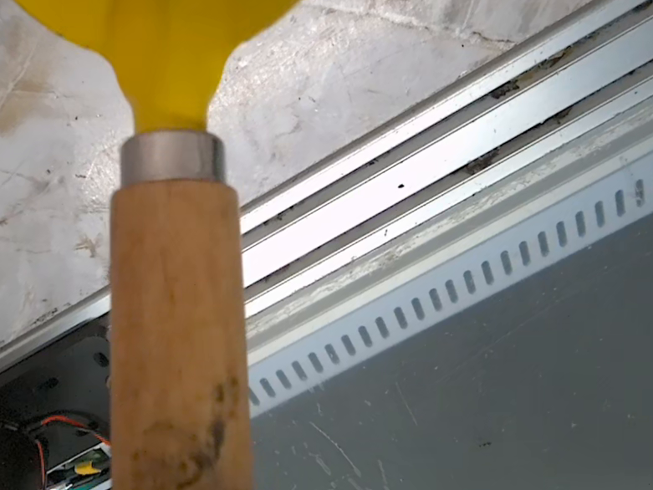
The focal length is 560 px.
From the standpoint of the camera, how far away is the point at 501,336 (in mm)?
393

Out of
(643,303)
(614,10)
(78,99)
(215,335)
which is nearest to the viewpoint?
(215,335)

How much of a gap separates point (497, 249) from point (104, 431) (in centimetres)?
24.8

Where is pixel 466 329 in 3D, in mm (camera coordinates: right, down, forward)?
(78, 48, 379)

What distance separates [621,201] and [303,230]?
0.18m

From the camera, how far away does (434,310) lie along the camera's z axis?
362 mm

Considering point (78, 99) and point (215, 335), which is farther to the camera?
point (78, 99)

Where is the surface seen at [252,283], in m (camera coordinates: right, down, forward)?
(-0.044, 0.020, 0.316)

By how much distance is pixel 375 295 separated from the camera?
0.34 meters

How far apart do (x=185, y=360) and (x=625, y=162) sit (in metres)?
0.33

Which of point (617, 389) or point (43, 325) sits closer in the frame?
point (43, 325)

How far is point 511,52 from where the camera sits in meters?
0.29

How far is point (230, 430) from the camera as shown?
79 mm

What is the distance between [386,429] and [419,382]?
4.1 centimetres

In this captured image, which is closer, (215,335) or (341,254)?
(215,335)

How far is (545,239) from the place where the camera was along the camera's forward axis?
14.24 inches

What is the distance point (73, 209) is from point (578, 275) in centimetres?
29.7

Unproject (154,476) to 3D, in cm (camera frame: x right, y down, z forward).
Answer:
(-2.4, 3.0, 7.5)

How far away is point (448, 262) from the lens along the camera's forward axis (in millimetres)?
347

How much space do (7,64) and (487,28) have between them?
0.711 ft

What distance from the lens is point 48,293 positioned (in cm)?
27.1

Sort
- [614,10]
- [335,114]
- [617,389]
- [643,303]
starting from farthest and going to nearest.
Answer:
[617,389]
[643,303]
[614,10]
[335,114]

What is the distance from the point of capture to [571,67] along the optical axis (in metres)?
0.31
